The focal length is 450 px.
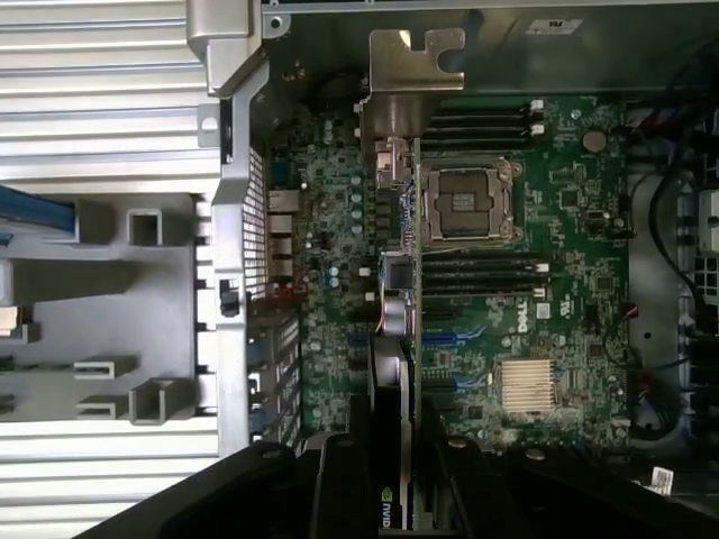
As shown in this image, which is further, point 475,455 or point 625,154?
point 625,154

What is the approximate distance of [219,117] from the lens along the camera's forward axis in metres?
0.247

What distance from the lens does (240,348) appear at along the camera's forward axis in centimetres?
23.5

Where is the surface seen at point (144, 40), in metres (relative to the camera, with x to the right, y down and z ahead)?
(-0.196, -0.212, 0.399)

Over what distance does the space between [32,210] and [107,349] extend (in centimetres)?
14.1

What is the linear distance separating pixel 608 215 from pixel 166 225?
1.211 ft

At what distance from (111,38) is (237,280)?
0.317 m

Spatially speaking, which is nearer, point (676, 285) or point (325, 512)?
point (325, 512)

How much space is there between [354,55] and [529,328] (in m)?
0.260

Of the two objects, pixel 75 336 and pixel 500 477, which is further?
pixel 75 336

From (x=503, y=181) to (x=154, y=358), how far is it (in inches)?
13.65

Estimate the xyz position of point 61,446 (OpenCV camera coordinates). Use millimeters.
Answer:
(-279, 160, 409)

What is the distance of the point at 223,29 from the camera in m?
0.231

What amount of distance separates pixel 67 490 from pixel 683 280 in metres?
0.572

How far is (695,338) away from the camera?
33.4cm

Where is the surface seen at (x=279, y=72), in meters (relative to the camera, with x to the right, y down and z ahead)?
(-0.050, -0.126, 0.275)

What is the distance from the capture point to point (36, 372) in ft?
1.304

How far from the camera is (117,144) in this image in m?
0.402

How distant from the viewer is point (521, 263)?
37.7cm

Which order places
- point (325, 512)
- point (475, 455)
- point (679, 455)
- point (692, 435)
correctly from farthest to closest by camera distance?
point (679, 455) > point (692, 435) > point (475, 455) > point (325, 512)

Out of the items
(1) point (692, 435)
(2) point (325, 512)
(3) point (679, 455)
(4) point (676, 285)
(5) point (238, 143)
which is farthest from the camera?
(4) point (676, 285)

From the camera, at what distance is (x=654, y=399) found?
1.240 ft

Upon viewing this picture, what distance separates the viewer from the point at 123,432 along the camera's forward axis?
1.338 feet
